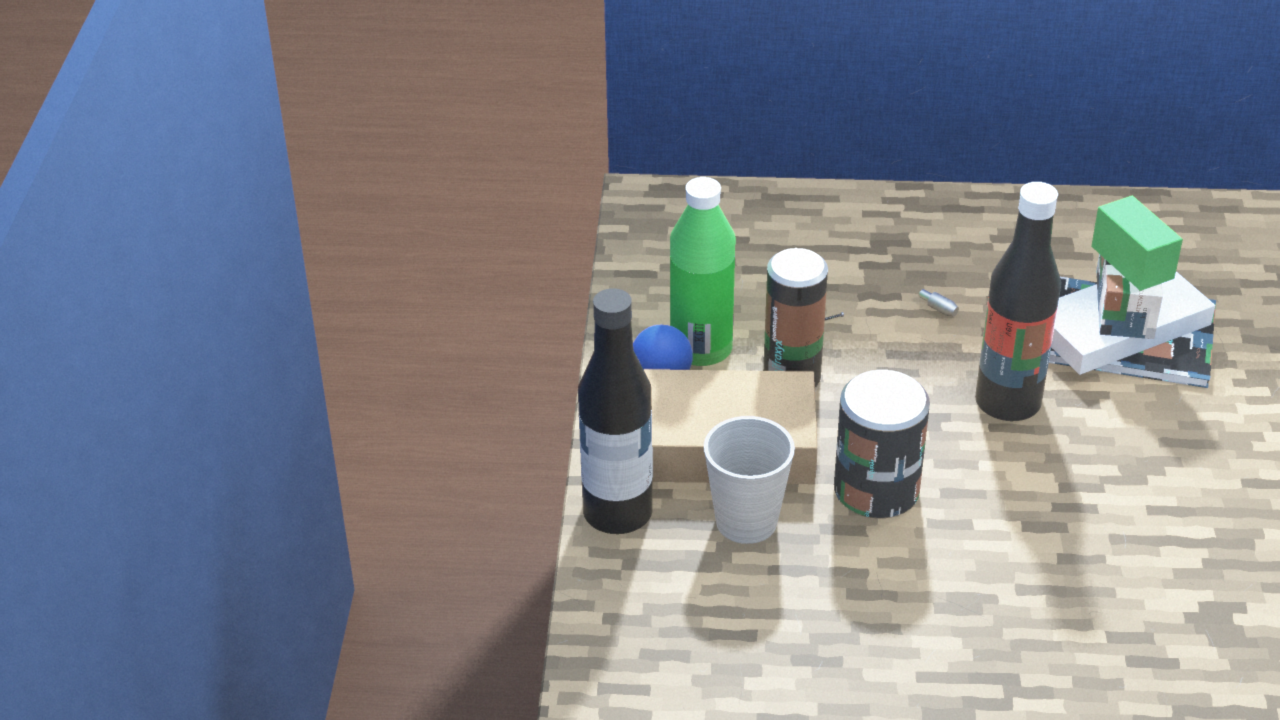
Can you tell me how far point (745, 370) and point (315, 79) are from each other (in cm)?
180.1

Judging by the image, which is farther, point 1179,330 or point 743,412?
point 1179,330

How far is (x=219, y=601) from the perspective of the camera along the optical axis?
74.08 inches

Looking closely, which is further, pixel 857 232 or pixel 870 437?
pixel 857 232

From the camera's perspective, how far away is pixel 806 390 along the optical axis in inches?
69.14

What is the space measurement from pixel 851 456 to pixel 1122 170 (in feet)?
2.477

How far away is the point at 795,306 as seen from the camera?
174.3 centimetres

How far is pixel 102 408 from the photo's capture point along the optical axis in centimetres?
151.9

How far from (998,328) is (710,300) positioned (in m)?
0.258

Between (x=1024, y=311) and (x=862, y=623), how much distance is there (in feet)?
1.016

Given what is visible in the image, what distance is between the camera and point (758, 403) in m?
1.744

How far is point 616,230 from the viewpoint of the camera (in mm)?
2007

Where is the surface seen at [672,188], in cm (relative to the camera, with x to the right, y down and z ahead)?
(3.4, -17.7, 206.0)

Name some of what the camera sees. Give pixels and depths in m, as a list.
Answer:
- bottle [615, 423]: 1.603 m

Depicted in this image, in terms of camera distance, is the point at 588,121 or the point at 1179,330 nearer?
the point at 1179,330

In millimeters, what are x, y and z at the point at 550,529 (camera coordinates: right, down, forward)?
(-118, 223, 2624)

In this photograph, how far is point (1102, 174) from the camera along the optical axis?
2256mm

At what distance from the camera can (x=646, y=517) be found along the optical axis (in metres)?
1.693
